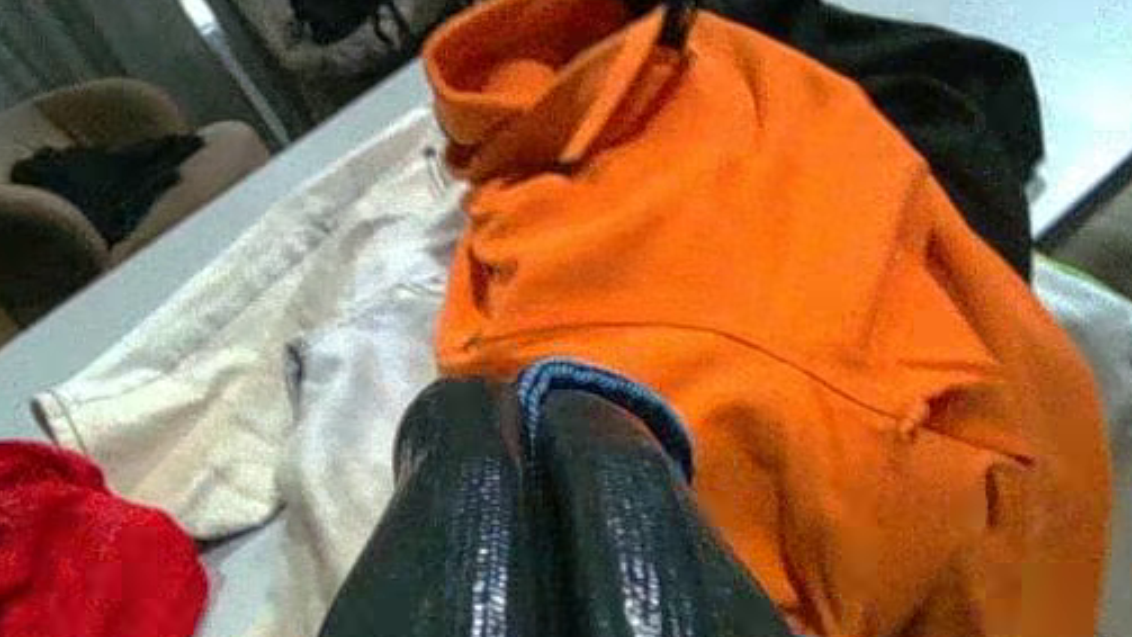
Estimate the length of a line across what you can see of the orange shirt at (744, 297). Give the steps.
True span ≈ 34.6 cm
Endpoints: (426, 64), (1101, 559)
Apparent span = sqrt((1101 - 426)^2 + (559 - 64)^2) = 837 px
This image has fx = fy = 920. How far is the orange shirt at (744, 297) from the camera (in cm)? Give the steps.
Depth = focal length * true span / apparent span = 920 * 34.6 / 837 = 38.0 cm
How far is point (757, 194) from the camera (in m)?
0.352
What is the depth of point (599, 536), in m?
0.066
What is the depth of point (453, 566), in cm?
6.4
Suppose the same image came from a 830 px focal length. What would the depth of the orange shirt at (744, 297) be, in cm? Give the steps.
Depth = focal length * true span / apparent span = 830 * 34.6 / 837 = 34.3 cm
